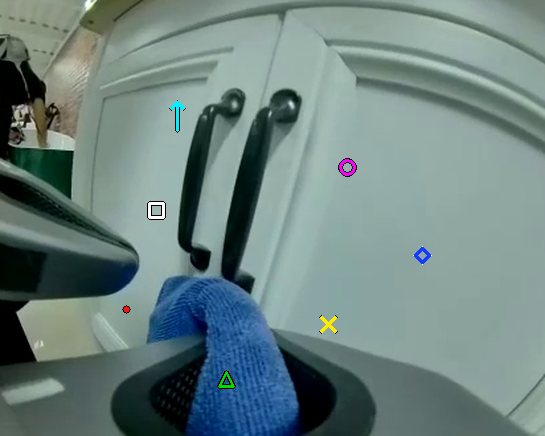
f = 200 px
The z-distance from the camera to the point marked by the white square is 16.3 centimeters.
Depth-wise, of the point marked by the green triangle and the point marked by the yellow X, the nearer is the point marked by the green triangle.
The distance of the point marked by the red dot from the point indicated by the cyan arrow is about 26.1 centimeters.
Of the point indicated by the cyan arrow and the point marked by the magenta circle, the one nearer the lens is the point marked by the magenta circle.
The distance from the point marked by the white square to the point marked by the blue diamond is 19.6 centimeters.
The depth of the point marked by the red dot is 21.1 centimeters.
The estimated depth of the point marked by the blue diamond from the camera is 8.8 centimeters.
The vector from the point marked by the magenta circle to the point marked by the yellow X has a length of 8.9 centimeters.
